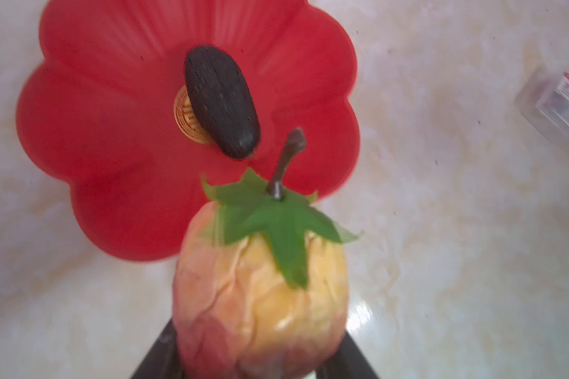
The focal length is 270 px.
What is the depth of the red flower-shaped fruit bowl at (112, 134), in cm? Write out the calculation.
Actual size ~ 25.3 cm
Opposite edges: (25, 150), (341, 27)
Size in the image = sqrt((341 - 25)**2 + (150 - 27)**2) = 339 px
Depth = focal length * actual size / size in the image = 270 * 25.3 / 339 = 20.2 cm
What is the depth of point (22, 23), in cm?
24.6
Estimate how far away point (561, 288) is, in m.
0.263
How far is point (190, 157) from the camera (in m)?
0.237
